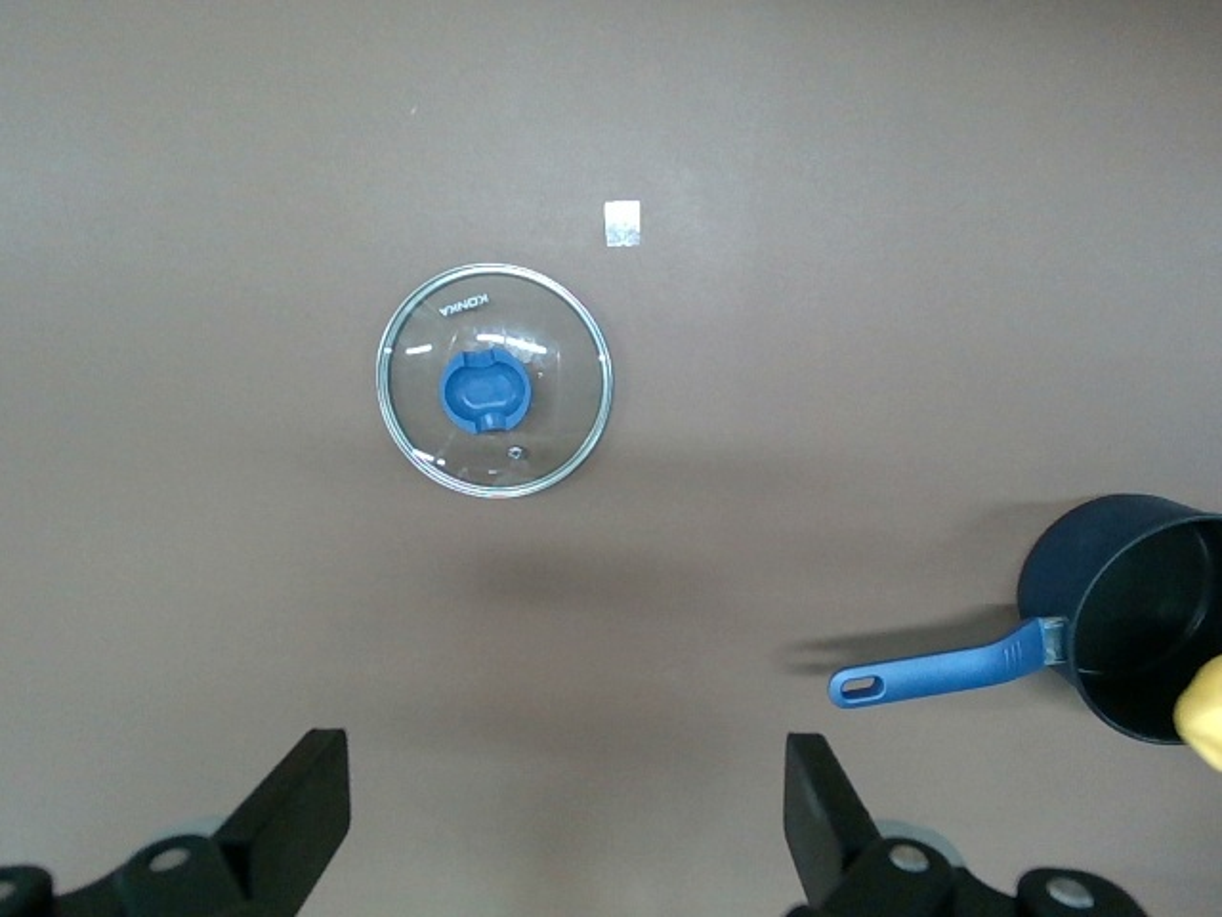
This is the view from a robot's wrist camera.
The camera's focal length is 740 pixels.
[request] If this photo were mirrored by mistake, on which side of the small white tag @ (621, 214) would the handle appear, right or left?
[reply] left
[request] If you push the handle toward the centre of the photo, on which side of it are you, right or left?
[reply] right
